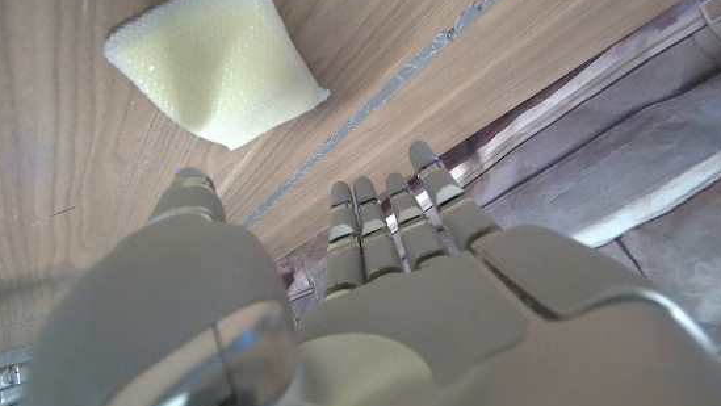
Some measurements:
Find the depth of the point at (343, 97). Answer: 24.1 cm.
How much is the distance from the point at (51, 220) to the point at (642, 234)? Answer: 63.5 cm.
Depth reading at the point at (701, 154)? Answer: 33.9 cm.
